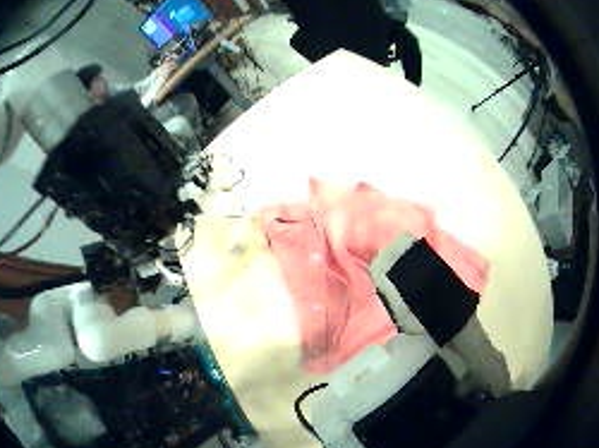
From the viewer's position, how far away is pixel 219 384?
36.0cm

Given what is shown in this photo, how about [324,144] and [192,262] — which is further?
[192,262]

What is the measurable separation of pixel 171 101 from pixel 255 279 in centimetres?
150.6

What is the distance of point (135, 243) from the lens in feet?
0.448

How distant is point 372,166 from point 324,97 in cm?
22.9

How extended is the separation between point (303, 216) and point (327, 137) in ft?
0.605

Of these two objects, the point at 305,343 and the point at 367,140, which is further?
the point at 367,140

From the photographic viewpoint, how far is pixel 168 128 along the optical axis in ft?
2.855

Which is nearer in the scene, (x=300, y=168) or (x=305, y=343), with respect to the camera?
(x=305, y=343)

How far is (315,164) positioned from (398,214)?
191 mm

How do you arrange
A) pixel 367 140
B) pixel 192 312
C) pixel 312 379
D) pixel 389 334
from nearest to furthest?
pixel 389 334 < pixel 312 379 < pixel 367 140 < pixel 192 312

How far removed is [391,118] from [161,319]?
0.665 meters

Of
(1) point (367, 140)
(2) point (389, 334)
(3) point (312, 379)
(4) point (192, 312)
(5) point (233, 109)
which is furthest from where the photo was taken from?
(5) point (233, 109)

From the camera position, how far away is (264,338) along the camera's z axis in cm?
31.9

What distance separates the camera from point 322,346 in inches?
10.47

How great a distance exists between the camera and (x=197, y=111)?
1121mm

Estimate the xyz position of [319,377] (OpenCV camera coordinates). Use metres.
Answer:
(0.050, 0.282, 0.274)

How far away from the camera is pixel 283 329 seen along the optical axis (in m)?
0.314

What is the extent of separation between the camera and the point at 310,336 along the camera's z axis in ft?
0.903

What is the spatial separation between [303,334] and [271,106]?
54.7cm

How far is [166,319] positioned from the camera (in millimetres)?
303

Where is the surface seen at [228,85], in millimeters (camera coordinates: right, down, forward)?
(-427, -933, 949)

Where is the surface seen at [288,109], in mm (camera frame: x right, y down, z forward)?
(-18, -300, 425)
